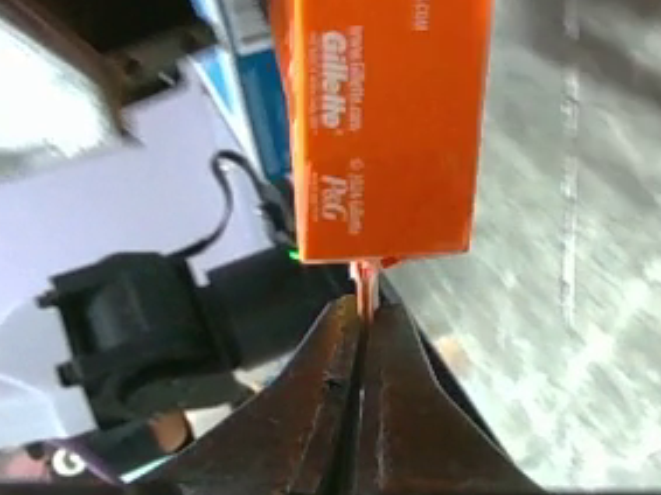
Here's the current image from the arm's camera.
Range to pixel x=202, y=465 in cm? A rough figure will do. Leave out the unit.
8
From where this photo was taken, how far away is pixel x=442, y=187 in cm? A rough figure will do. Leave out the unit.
12
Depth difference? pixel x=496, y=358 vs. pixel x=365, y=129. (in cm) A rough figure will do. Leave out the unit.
20
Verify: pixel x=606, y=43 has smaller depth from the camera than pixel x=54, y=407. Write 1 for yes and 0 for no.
1
